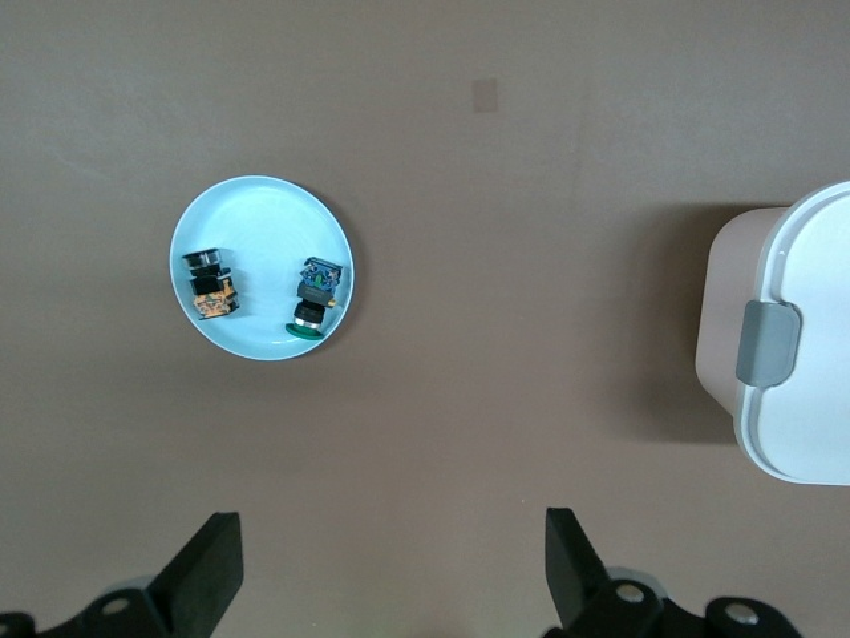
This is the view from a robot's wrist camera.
how far ahead of the gripper tips is the pale blue plate near (264, 212) along its axis
Answer in m. A rough figure will do. Answer: 0.36 m from the fingertips.
Should the end effector go left or right so it's aligned with the pale blue plate near (264, 212)? Answer: Left, judging by the image.
how far till the fingertips are even with the orange switch near (210, 283)
Answer in m. A rough figure will do. Answer: 0.34 m from the fingertips.
How much does the wrist need to advance for the fingertips to be even with the white lidded box near (796, 360)? Answer in m. A rough figure will do. Answer: About 0.22 m, forward only.
From fingertips to the green-capped switch near (316, 297), what's the distance? Answer in m. A rough figure will do. Answer: I'd put it at 0.37 m.
In the wrist cam, what up/down offset separates the end effector's pointing axis from the pale blue plate near (264, 212)? Answer in m. A rough figure will do. Answer: That's 0.14 m up, gripper frame.
In the wrist-mounted camera's frame, is an up or a down shift needed to point at the white lidded box near (796, 360)? Answer: Up, toward the white lidded box near (796, 360).
